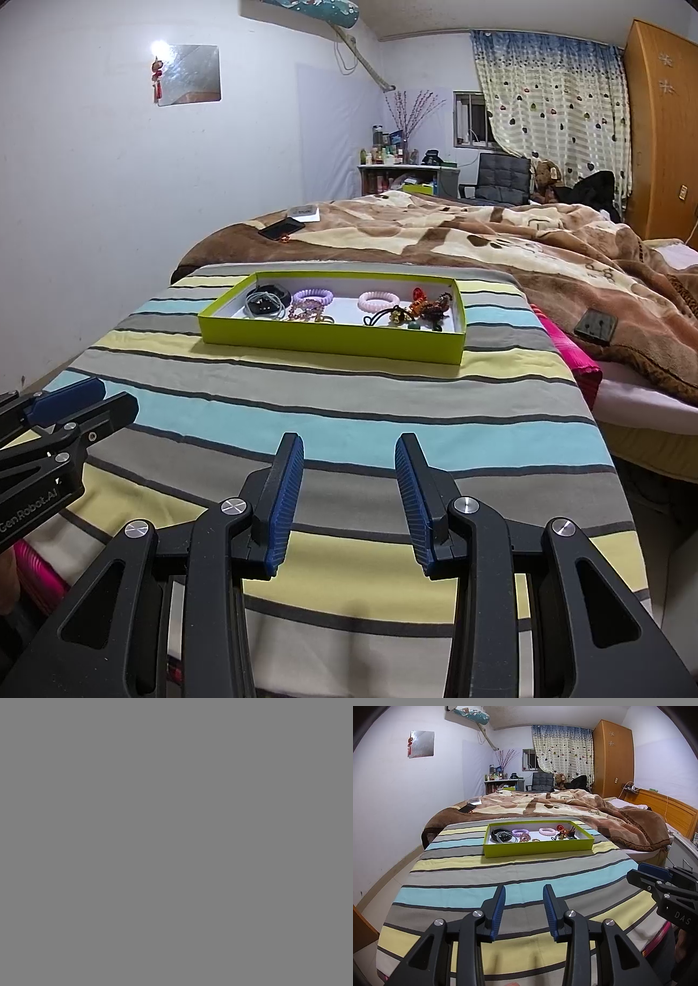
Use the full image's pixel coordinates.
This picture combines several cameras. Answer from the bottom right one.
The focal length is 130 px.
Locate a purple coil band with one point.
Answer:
(520, 831)

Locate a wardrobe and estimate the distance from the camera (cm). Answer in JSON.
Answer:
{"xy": [611, 759], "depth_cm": 128.8}

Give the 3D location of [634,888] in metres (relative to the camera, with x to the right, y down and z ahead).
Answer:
(0.227, 0.070, 0.193)

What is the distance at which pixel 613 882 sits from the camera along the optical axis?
0.711 ft

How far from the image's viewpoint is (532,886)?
221mm

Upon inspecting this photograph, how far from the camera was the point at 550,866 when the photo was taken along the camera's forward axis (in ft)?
0.879

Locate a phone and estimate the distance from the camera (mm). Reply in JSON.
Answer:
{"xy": [467, 808], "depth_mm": 909}

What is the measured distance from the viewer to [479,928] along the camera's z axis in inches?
2.61

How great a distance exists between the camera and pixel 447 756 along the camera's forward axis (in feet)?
4.112

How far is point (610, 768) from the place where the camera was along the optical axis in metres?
1.377

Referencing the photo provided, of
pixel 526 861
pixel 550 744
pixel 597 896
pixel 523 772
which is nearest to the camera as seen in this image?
pixel 597 896

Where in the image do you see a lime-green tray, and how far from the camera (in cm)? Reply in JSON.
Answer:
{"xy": [538, 849], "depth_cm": 30.0}

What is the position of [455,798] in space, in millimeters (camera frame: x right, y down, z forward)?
(-1046, -849, 1714)

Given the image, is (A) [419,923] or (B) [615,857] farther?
(B) [615,857]

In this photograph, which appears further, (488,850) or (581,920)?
(488,850)

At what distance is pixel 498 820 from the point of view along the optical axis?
1.694 feet

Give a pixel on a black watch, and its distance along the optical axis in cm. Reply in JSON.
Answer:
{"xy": [501, 835], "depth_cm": 35.6}

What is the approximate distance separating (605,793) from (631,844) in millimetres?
1540

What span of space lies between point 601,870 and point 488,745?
3.147 meters

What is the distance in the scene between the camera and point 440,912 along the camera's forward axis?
0.161 metres

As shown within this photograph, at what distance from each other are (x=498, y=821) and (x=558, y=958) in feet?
1.592

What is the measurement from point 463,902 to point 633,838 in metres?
0.840

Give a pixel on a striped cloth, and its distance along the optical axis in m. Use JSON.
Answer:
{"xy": [504, 878], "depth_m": 0.238}
